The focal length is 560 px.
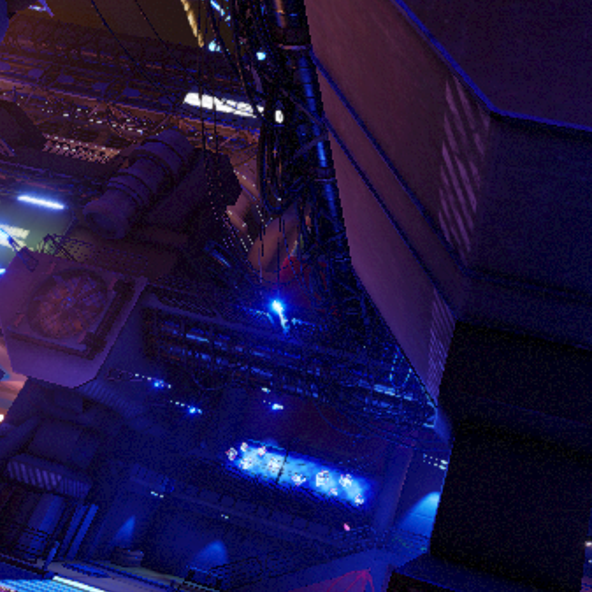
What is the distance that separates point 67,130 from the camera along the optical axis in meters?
73.9

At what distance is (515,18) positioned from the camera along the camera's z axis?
5.20 metres

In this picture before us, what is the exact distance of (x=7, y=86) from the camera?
233 ft

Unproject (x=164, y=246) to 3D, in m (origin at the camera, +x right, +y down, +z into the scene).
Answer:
(-7.80, -3.04, 37.47)

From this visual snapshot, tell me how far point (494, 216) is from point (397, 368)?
1836 cm

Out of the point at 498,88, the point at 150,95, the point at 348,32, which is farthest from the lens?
the point at 150,95

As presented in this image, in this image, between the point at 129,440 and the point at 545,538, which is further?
the point at 129,440

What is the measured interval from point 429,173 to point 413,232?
191cm

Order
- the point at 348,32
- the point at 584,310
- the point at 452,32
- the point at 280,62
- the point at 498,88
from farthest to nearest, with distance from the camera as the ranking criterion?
the point at 280,62 → the point at 348,32 → the point at 584,310 → the point at 452,32 → the point at 498,88

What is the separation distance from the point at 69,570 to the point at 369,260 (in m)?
22.7

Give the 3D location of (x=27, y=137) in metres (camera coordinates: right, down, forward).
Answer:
(-20.73, -12.60, 50.11)

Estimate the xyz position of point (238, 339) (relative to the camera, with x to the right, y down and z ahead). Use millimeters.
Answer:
(-2649, 2264, 29620)

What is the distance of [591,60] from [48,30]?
77125mm

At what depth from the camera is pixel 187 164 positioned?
39584mm

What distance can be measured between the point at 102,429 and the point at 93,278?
7.87 meters

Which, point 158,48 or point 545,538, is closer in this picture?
point 545,538

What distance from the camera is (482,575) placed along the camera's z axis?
728 centimetres

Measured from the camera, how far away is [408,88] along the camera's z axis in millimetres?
6418

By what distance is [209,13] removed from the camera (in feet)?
37.2

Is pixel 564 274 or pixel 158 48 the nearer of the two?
pixel 564 274

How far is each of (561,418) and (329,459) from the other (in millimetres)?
38829

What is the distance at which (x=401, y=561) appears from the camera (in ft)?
92.8

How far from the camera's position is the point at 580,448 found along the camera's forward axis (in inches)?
304
